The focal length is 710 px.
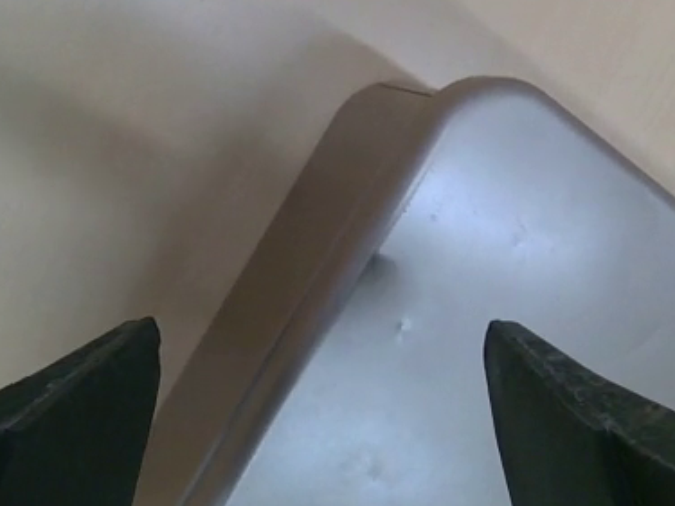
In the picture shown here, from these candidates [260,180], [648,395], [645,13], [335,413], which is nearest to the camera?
[335,413]

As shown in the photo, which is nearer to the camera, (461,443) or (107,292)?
(461,443)

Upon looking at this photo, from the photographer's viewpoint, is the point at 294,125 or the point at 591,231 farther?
the point at 294,125

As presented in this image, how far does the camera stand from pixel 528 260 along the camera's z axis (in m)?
0.173

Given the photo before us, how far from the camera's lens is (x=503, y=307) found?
17.4cm

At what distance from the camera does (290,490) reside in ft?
0.551

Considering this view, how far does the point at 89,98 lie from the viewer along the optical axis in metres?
0.195

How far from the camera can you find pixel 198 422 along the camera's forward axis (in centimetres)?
20.8

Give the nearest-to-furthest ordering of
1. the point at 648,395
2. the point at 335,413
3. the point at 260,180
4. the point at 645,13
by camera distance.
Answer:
the point at 335,413
the point at 648,395
the point at 260,180
the point at 645,13

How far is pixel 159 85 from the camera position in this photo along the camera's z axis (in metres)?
0.199

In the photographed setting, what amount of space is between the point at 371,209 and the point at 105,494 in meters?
0.081

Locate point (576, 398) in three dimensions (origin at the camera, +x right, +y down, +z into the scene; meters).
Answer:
(0.034, 0.020, 0.098)

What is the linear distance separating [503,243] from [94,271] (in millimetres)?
119

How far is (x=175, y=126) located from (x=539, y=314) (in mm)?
114

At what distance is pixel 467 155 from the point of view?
0.529ft

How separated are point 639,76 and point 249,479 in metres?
0.191

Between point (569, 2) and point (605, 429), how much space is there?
0.184m

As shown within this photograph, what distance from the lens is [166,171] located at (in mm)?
207

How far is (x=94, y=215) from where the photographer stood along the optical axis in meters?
0.204

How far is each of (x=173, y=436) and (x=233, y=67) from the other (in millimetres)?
112

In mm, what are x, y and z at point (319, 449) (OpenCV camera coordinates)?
(-4, 47, 168)

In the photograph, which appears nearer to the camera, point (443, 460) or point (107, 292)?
point (443, 460)

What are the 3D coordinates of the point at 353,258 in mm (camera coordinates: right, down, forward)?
(4, 1, 160)
